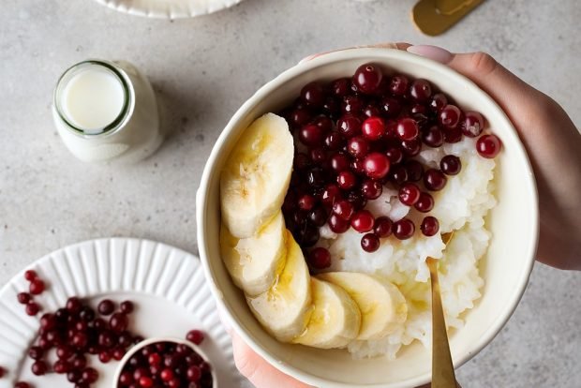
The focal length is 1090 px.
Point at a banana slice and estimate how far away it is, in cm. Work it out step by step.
Pixel: (257, 176)
Edge pixels: (237, 236), (276, 115)
Apparent size = sqrt((276 - 237)^2 + (236 - 115)^2) = 127 px
True size ≈ 5.4 cm
Distance from the camera = focal length * true size / apparent size = 1090 * 5.4 / 127 = 46.3 cm
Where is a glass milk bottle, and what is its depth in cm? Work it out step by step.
Pixel: (107, 112)
Edge pixels: (61, 76), (155, 150)
Apparent size = sqrt((155 - 61)^2 + (150 - 76)^2) = 120 px
True size ≈ 6.6 cm
Distance from the camera = focal length * true size / apparent size = 1090 * 6.6 / 120 = 60.0 cm
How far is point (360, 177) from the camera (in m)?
0.465
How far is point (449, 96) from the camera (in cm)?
46.8
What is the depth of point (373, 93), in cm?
46.1
